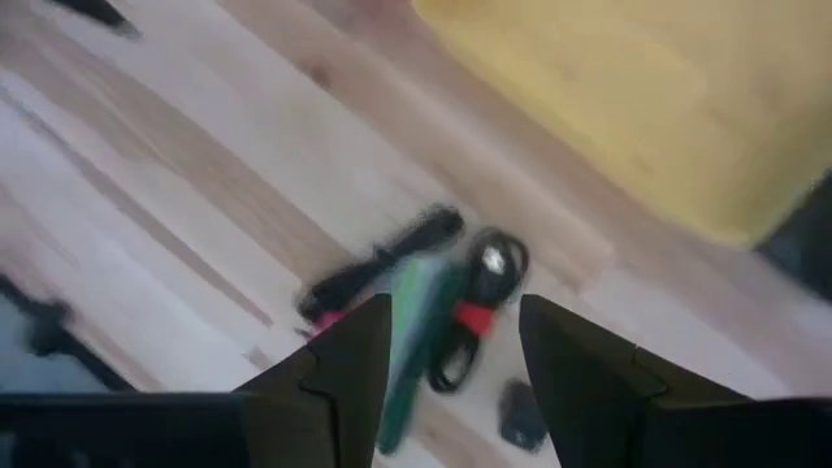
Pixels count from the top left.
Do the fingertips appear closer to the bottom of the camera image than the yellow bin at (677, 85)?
Yes.
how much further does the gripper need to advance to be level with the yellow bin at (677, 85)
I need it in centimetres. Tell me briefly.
It's 21.6 cm.
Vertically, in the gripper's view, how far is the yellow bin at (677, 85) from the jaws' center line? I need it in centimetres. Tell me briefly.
Should be 5.2 cm up.
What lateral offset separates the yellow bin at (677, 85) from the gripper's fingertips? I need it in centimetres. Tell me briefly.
About 17.2 cm right.
